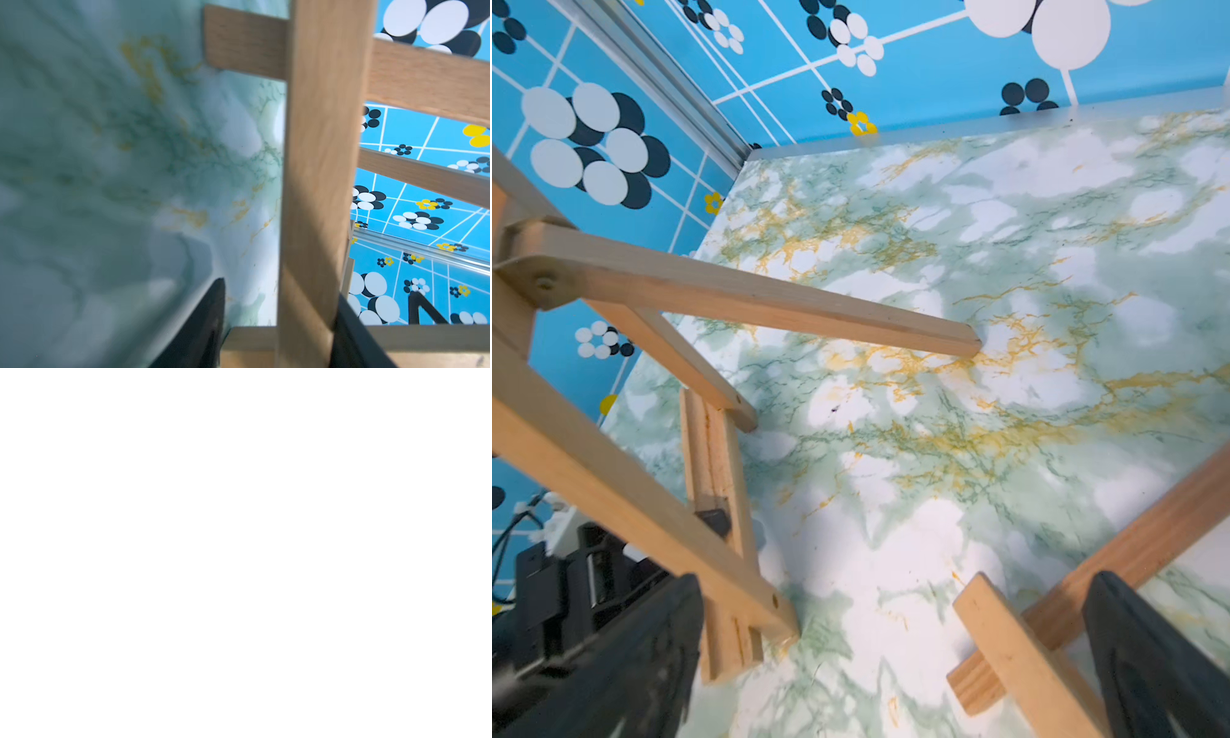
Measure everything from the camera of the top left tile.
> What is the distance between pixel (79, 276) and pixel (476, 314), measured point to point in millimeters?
The estimated distance from pixel (476, 314) to pixel (79, 276) is 1056 millimeters.
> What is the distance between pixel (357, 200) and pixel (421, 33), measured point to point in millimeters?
The estimated distance from pixel (421, 33) to pixel (357, 200) is 521 millimeters.
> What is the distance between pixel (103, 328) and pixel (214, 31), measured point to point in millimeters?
The estimated distance from pixel (214, 31) to pixel (103, 328) is 99 millimeters.
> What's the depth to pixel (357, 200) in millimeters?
From the look of it, pixel (357, 200) is 703 millimeters from the camera.
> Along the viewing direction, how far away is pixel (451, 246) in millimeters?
The estimated depth of pixel (451, 246) from the camera is 665 millimeters.
